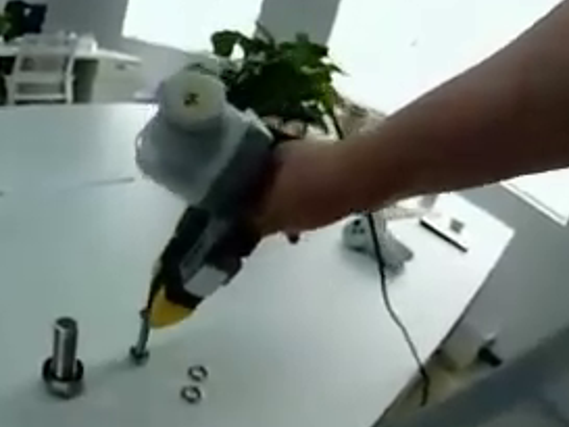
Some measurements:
1. From this vantage point, how far off is pixel (355, 400) (centimeters)? Just the number.
44
2. What's the length of the vector from pixel (386, 178) to pixel (355, 400) (centimeters)? Just the number.
27
3. what is distance of pixel (63, 386) to the camera
[centimeters] Just the number.
30
